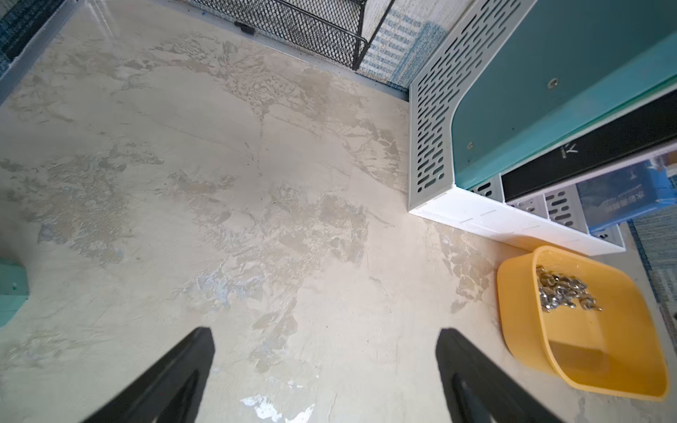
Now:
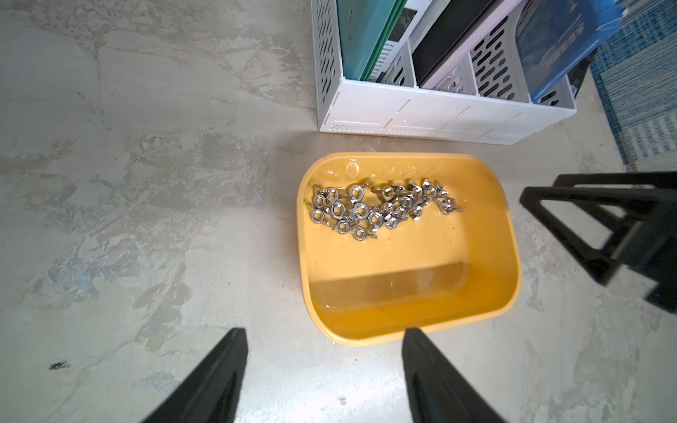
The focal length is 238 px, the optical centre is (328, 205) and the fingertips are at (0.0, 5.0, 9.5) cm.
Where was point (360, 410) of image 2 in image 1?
out of view
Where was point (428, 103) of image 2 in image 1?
[508, 215]
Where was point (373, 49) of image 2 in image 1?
[491, 175]
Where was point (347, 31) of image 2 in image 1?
[466, 155]
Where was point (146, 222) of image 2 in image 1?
[274, 255]
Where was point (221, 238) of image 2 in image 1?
[326, 284]
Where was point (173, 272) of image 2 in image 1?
[286, 304]
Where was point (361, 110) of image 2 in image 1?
[453, 207]
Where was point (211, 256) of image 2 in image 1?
[316, 298]
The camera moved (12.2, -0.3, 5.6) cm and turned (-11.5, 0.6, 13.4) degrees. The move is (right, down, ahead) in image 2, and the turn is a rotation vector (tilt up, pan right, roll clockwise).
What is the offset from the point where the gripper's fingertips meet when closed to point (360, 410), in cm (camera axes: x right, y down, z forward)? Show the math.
In image 1: out of view, so can't triangulate
Depth ≈ 24.8 cm
Right of the camera ≈ 3.5 cm
Down from the camera ≈ 20.2 cm
From the fingertips = (right, down, depth) − fingertips = (3.5, 20.2, 24.8) − (0.0, 5.0, 9.5) = (3.5, 15.2, 15.3) cm
Between the fingers? no
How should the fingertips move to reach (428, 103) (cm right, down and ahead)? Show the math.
In image 1: (508, 215)
Lens distortion: small
Without the rotation = (508, 215) rotated by (11.5, -0.6, -13.4) degrees = (501, 124)
Shift in x = 501 − 428 = 73 px
Pixels from centre = 501 − 328 = 173 px
Depth = (focal length × move right − pixels from centre × move ahead) ÷ shift = (238 × 12.2 − 173 × 5.6) ÷ 73 = (2903.6 − 968.8) ÷ 73 = 1934.8 ÷ 73 = 26.5 cm
Right of the camera ≈ 11.2 cm
Down from the camera ≈ -10.7 cm
From the fingertips = (right, down, depth) − fingertips = (11.2, -10.7, 26.5) − (0.0, 5.0, 9.5) = (11.2, -15.7, 17.0) cm
Between the fingers? no
